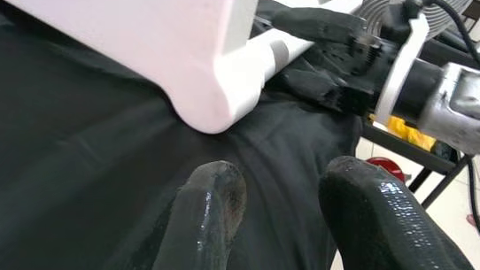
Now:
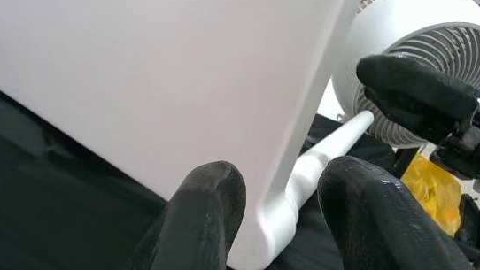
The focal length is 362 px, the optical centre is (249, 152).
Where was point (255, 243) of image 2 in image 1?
[215, 101]
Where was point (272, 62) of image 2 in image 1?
out of view
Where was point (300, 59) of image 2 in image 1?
out of view
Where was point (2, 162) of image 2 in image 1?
out of view
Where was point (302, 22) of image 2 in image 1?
out of view
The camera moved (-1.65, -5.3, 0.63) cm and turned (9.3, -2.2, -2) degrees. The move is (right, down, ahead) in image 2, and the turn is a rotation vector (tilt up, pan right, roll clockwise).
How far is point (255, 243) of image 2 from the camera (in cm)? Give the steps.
In image 1: (215, 101)
Lens distortion: small
Corrected for the turn = (215, 101) rotated by (-9.3, 2.2, 2) degrees = (230, 159)
Parallax in y = 159 - 243 = -84 px
Pixels from centre = 159 - 152 = 7 px
Depth = (focal length * move down - pixels from centre * move ahead) / parallax = (362 * (-5.3) - 7 * 0.63) / (-84) = (-1918.6 - 4.41) / (-84) = -1923.01 / (-84) = 22.9 cm
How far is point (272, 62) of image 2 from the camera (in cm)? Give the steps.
In image 1: out of view, so can't triangulate
Depth by eye ~ 19.0 cm
